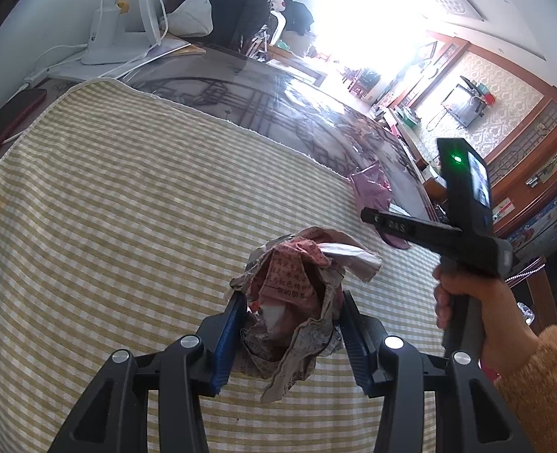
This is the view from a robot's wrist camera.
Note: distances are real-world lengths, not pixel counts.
Between the point at x=324, y=318 and the point at x=420, y=128, how far is it? 151.7 inches.
Now find how far the point at x=374, y=87 is from the point at x=455, y=157. 198.3 inches.
What's the distance from my viewpoint to the point at x=455, y=157? 5.7 inches.
In three-dimensional space, how far apart are the point at x=299, y=45 and the point at x=100, y=160? 128.6 inches.
Camera-to-point at x=420, y=128 range? 115.7 inches.
distance camera the point at x=324, y=318 3.6 inches.
In terms of depth, which comes first from the camera: the point at x=428, y=314 or the point at x=374, y=87? The point at x=428, y=314.
